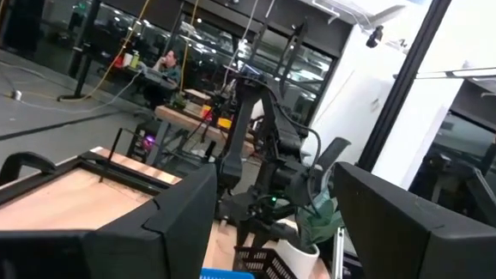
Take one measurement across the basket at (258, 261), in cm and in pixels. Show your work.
Physical size ~ 11.9 cm
Edges: (233, 261), (286, 264)
Size in pixels = sqrt((286 - 233)**2 + (264 - 261)**2) = 53 px
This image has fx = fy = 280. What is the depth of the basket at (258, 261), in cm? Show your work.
Distance = focal length * physical size / size in pixels = 280 * 11.9 / 53 = 62.9 cm
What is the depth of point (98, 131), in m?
3.229
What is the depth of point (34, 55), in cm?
388.7
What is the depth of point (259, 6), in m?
4.297
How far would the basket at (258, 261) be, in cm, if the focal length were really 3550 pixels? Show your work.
Distance = focal length * physical size / size in pixels = 3550 * 11.9 / 53 = 797.1 cm
